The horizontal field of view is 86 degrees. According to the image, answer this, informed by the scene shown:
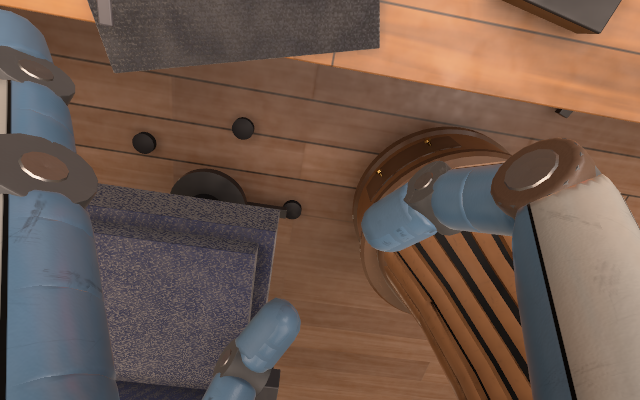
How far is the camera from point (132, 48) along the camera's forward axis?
33.9 cm

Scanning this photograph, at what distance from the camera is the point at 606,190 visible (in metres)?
0.071

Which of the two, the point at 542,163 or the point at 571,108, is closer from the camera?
the point at 542,163

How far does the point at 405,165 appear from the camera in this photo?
994 millimetres

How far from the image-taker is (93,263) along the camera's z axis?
6.8 cm

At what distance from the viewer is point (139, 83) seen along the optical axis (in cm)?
107.9

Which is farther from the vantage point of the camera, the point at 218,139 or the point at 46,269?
the point at 218,139

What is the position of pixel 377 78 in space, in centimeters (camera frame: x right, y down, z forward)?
(18.0, -38.0, 107.8)

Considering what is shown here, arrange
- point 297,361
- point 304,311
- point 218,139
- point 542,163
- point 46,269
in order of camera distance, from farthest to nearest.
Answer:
1. point 297,361
2. point 304,311
3. point 218,139
4. point 542,163
5. point 46,269

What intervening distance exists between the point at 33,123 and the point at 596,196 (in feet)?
0.409

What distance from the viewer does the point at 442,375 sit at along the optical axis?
5.590 ft

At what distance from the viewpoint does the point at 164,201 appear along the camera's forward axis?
68.7cm

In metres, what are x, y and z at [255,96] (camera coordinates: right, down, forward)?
(-0.206, -0.330, 1.100)

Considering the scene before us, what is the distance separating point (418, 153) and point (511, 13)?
2.249 ft

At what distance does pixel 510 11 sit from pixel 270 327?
14.08 inches

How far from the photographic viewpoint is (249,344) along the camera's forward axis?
0.155 metres

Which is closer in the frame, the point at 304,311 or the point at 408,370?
the point at 304,311

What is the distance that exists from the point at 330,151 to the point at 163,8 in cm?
88.1

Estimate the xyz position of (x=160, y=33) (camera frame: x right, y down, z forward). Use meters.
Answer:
(-0.154, -0.160, 0.332)

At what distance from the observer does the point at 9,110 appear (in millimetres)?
80

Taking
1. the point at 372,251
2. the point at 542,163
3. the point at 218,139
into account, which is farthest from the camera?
the point at 218,139

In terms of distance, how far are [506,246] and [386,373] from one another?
1.142 meters

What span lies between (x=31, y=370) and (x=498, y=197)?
0.096 m
